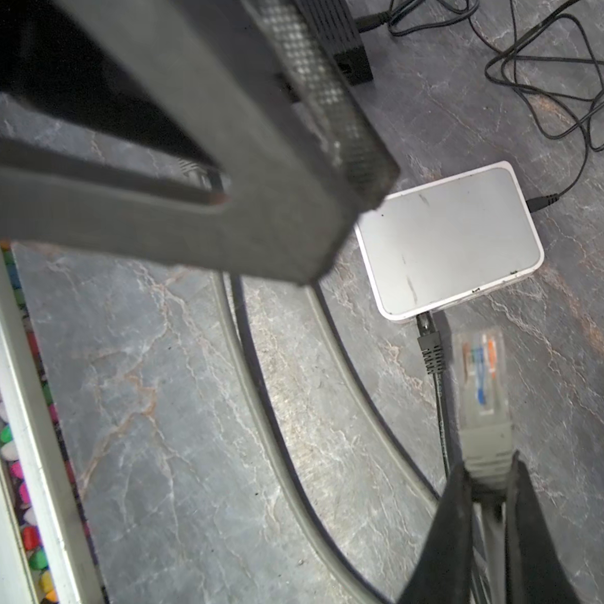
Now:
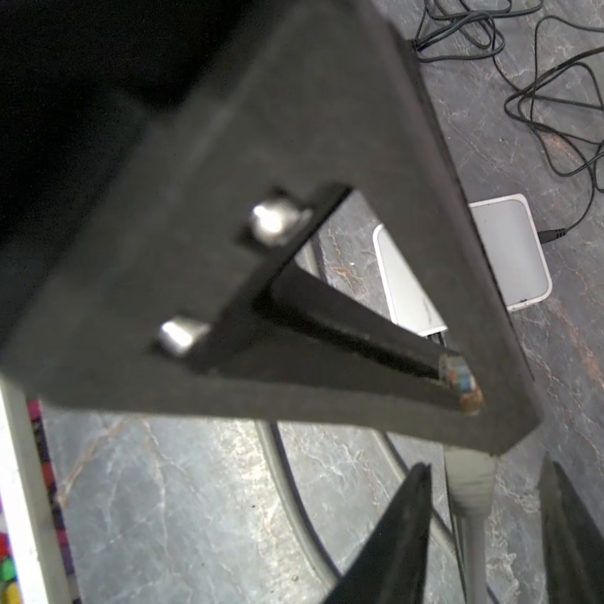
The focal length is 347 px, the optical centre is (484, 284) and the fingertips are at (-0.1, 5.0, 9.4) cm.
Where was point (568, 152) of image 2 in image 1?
[559, 113]
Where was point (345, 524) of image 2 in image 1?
[346, 508]
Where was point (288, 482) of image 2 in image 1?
[288, 469]
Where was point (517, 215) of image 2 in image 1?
[502, 184]
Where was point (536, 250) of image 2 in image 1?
[525, 218]
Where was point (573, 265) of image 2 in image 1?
[570, 232]
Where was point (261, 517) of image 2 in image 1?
[264, 504]
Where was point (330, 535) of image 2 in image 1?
[332, 520]
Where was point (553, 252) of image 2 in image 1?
[548, 220]
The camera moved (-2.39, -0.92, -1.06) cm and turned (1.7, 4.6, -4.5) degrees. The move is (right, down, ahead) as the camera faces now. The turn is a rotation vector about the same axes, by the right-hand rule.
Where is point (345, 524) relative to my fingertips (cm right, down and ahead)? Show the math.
In image 1: (346, 508)
Lens distortion: small
Corrected for the turn = (346, 508) rotated by (-1.7, -4.6, 4.5) degrees = (291, 519)
Shift in x = 291 - 345 = -54 px
Pixels from centre = 291 - 484 = -193 px
Depth = (focal length × move right - pixels from centre × move ahead) / shift = (347 × (-2.39) - (-193) × (-1.06)) / (-54) = (-829.33 - 204.58) / (-54) = -1033.91 / (-54) = 19.1 cm
Right of the camera ≈ -7.7 cm
Down from the camera ≈ 12.4 cm
From the fingertips = (right, down, depth) - fingertips = (-7.7, 12.4, 19.1) - (-0.1, 5.0, 9.4) = (-7.6, 7.4, 9.7) cm
If I closed now, would that point be between the fingertips? no
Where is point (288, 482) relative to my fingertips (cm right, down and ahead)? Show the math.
In image 1: (288, 469)
Lens distortion: small
Corrected for the turn = (288, 469) rotated by (-1.7, -4.6, 4.5) degrees = (230, 474)
Shift in x = 230 - 288 = -58 px
Pixels from centre = 230 - 484 = -254 px
Depth = (focal length × move right - pixels from centre × move ahead) / shift = (347 × (-2.39) - (-254) × (-1.06)) / (-58) = (-829.33 - 269.24) / (-58) = -1098.57 / (-58) = 18.9 cm
Right of the camera ≈ -10.7 cm
Down from the camera ≈ 10.1 cm
From the fingertips = (right, down, depth) - fingertips = (-10.7, 10.1, 18.9) - (-0.1, 5.0, 9.4) = (-10.6, 5.1, 9.5) cm
If I closed now, would that point be between the fingertips? no
